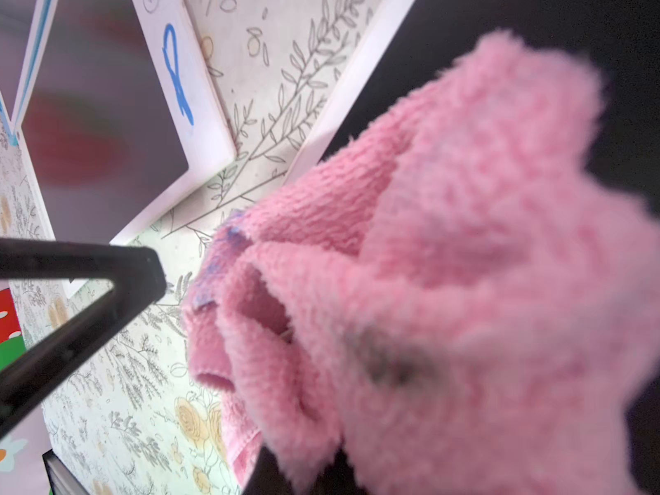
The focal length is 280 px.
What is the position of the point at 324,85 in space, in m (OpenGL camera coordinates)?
(-0.002, 0.049, -0.090)

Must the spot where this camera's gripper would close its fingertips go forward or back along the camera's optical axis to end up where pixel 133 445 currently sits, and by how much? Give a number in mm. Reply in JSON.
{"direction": "forward", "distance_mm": 127}

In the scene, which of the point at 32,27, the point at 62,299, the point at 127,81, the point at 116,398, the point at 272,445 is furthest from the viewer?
the point at 62,299

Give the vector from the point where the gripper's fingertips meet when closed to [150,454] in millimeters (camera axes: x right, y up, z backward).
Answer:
(-136, -104, -115)

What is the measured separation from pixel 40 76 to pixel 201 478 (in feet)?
0.903

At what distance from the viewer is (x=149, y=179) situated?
5.38 inches

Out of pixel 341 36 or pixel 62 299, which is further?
pixel 62 299

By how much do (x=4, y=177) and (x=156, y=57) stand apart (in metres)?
0.324

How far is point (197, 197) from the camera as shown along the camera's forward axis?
0.403ft

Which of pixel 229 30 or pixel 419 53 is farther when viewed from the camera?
pixel 229 30

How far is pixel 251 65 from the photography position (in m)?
0.099

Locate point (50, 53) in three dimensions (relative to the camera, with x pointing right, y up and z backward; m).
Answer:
(-0.171, 0.111, -0.153)

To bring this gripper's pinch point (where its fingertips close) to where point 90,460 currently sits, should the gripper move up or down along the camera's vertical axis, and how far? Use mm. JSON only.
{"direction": "down", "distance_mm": 168}

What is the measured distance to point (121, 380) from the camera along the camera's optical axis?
214 millimetres

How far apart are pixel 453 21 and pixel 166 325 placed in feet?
0.630

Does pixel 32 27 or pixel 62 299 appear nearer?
pixel 32 27

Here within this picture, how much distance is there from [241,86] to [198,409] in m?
0.176

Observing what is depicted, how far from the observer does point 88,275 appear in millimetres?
76

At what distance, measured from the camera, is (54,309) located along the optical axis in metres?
0.284

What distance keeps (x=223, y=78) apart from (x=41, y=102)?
174mm

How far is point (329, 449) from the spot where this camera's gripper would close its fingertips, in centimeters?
3.5

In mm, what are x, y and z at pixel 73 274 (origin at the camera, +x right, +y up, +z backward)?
(-75, -7, -74)

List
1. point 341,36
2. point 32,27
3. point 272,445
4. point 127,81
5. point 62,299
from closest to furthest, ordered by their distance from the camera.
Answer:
1. point 272,445
2. point 341,36
3. point 127,81
4. point 32,27
5. point 62,299

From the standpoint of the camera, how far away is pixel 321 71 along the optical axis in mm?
90

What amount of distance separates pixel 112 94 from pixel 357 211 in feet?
0.489

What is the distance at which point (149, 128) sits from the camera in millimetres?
128

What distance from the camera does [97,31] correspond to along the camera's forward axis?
129mm
